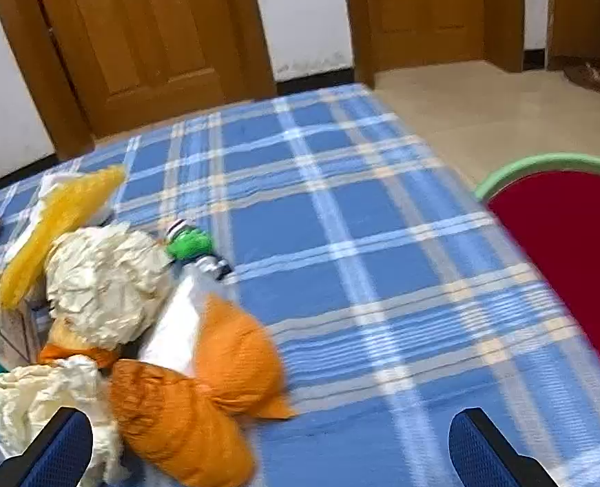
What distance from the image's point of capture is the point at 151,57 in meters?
1.712

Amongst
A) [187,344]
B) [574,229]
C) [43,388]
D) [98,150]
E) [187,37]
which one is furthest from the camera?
[187,37]

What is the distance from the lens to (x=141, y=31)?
5.329 ft

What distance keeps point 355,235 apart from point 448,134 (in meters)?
1.372

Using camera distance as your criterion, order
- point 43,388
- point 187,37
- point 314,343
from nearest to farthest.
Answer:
point 43,388, point 314,343, point 187,37

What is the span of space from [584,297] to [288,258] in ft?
1.067

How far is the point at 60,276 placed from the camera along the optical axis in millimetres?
163

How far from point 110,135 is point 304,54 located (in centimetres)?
99.2

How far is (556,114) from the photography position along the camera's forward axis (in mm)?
1539

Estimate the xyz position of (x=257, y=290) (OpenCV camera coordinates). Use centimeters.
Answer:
(-2.2, 2.4, 21.8)

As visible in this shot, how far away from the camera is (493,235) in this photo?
0.226m

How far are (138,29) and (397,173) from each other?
178.5cm

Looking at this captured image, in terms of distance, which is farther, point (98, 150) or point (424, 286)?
point (98, 150)

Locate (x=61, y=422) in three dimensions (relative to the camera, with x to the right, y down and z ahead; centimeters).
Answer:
(-5.9, 4.4, 8.7)

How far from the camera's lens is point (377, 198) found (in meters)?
0.264

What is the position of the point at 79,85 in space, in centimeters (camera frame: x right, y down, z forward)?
(-101.1, -77.1, 171.0)

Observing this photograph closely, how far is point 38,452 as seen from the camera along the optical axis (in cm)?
7.3

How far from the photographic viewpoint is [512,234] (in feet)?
1.069

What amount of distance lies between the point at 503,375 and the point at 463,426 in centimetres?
7.8

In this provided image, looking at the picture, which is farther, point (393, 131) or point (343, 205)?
point (393, 131)

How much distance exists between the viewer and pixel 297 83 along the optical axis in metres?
1.737

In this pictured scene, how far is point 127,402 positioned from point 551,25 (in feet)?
8.200
